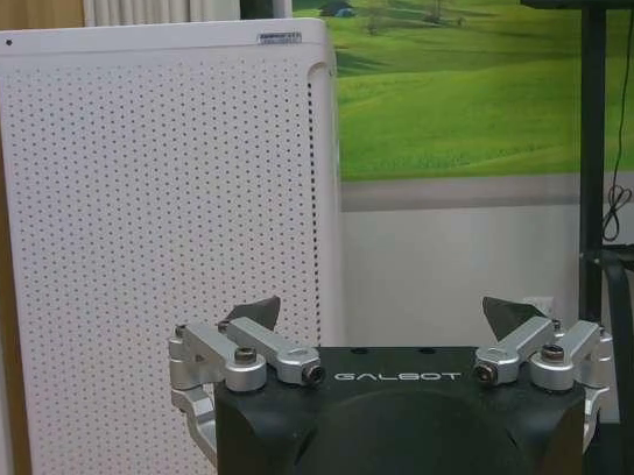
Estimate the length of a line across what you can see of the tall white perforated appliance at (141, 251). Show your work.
Real size: about 54.7 cm
Edges: (13, 257), (338, 242)
Size in the image = sqrt((338 - 13)^2 + (257 - 242)^2) = 325 px
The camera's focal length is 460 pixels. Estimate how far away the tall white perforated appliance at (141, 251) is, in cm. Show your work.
Depth = focal length * real size / size in the image = 460 * 54.7 / 325 = 77.4 cm
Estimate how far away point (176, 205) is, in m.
0.747
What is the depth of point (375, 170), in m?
1.247
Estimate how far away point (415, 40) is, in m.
1.211
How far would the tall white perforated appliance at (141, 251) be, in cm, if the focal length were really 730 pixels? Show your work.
Depth = focal length * real size / size in the image = 730 * 54.7 / 325 = 122.9 cm
